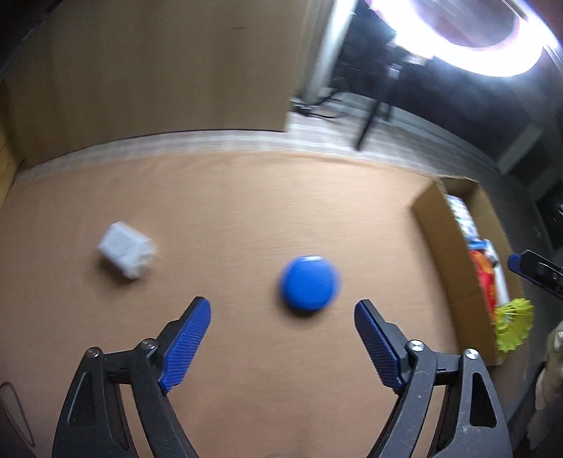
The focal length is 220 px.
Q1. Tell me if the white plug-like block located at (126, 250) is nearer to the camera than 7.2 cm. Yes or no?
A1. No

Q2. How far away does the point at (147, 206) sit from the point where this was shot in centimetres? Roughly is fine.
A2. Approx. 19 cm

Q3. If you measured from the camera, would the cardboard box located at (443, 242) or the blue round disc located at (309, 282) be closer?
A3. The blue round disc

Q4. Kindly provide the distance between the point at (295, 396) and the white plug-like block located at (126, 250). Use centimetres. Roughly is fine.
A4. Approx. 18 cm

